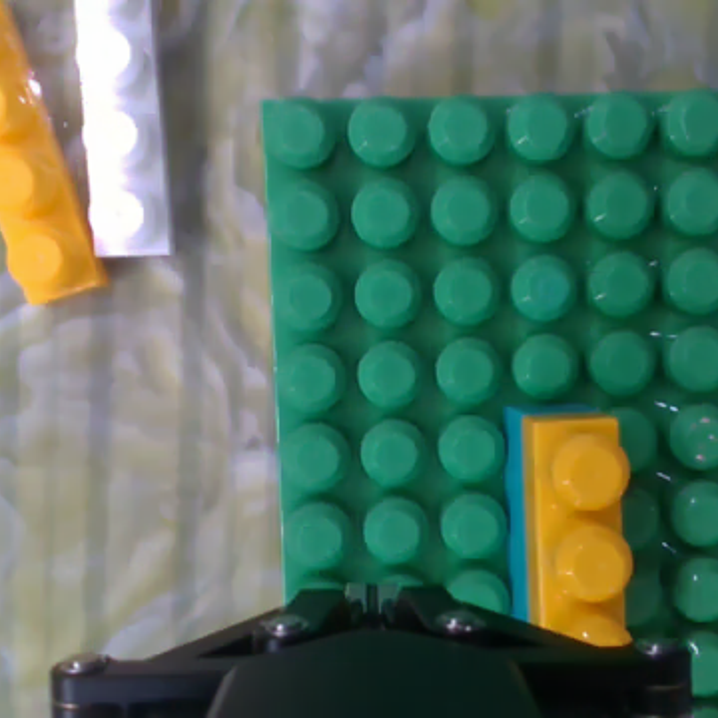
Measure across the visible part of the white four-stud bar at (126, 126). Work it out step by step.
Actual span ≈ 3.1 cm
Endpoints: (82, 130), (159, 124)
Span in the image = √((159 - 82)² + (130 - 124)²) = 77 px
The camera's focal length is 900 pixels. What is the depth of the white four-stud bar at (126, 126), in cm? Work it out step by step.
Distance = focal length · actual span / span in the image = 900 · 3.1 / 77 = 36.2 cm
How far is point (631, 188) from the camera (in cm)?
35.7
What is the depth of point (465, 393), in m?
0.358
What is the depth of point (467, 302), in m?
0.355
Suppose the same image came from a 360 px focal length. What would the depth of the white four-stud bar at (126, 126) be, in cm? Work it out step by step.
Distance = focal length · actual span / span in the image = 360 · 3.1 / 77 = 14.5 cm
